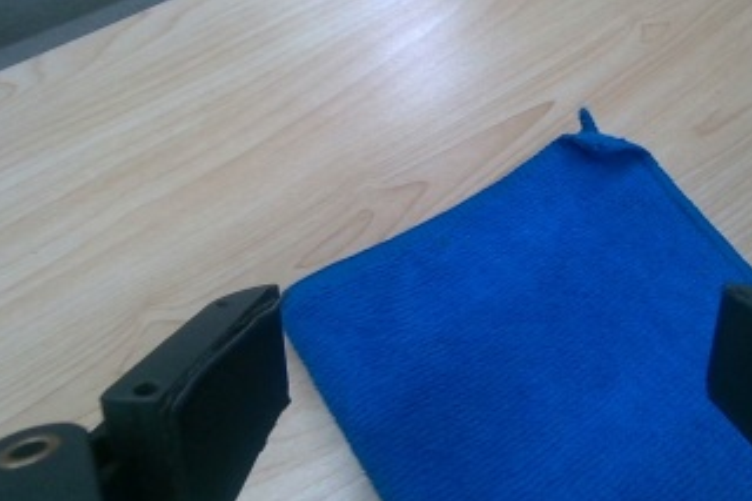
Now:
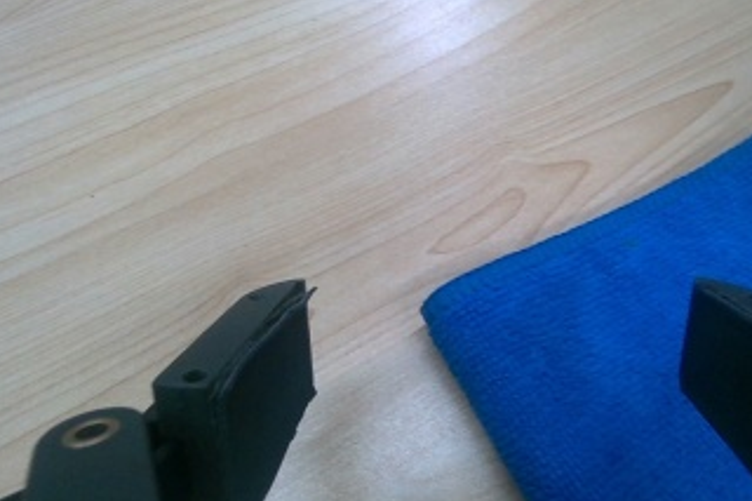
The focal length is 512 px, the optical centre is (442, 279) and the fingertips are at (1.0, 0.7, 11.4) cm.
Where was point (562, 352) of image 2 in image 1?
[376, 330]
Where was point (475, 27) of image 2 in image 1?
[343, 82]
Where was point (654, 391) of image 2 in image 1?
[456, 354]
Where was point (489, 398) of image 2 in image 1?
[314, 368]
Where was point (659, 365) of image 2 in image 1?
[462, 335]
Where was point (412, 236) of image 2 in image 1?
[282, 256]
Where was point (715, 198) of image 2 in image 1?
[519, 199]
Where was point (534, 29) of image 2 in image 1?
[392, 77]
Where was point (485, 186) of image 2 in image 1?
[342, 211]
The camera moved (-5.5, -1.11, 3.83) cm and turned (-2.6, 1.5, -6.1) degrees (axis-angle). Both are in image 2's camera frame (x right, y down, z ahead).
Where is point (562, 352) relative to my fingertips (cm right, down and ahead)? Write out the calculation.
In image 1: (376, 330)
Lens distortion: small
With the camera's turn undone = (376, 330) rotated by (2.6, -1.5, 6.1) degrees = (359, 299)
Disparity in x = 359 − 562 = -203 px
Pixels from centre = 359 − 442 = -83 px
Depth = (focal length × move right − pixels from centre × move ahead) / disparity = (512 × (-5.5) − (-83) × 3.83) / (-203) = (-2816 − (-317.89)) / (-203) = -2498.11 / (-203) = 12.3 cm
Right of the camera = (x − centre x) × depth / focal length = (562 − 442) × 12.3 / 512 = 2.9 cm
Down from the camera = (y − centre y) × depth / focal length = (352 − 279) × 12.3 / 512 = 1.8 cm
From the fingertips = (right, down, depth) − fingertips = (2.9, 1.8, 12.3) − (1.0, 0.7, 11.4) = (1.9, 1.1, 0.9) cm
Between the fingers? maybe
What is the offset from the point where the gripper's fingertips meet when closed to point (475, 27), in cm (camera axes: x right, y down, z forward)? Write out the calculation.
In image 1: (343, 82)
Lens distortion: small
With the camera's turn undone = (343, 82) rotated by (2.6, -1.5, 6.1) degrees = (350, 43)
Disparity in x = 350 − 475 = -125 px
Pixels from centre = 350 − 442 = -92 px
Depth = (focal length × move right − pixels from centre × move ahead) / disparity = (512 × (-5.5) − (-92) × 3.83) / (-125) = (-2816 − (-352.36)) / (-125) = -2463.64 / (-125) = 19.7 cm
Right of the camera = (x − centre x) × depth / focal length = (475 − 442) × 19.7 / 512 = 1.3 cm
Down from the camera = (y − centre y) × depth / focal length = (27 − 279) × 19.7 / 512 = -9.7 cm
From the fingertips = (right, down, depth) − fingertips = (1.3, -9.7, 19.7) − (1.0, 0.7, 11.4) = (0.3, -10.4, 8.3) cm
Between the fingers? no
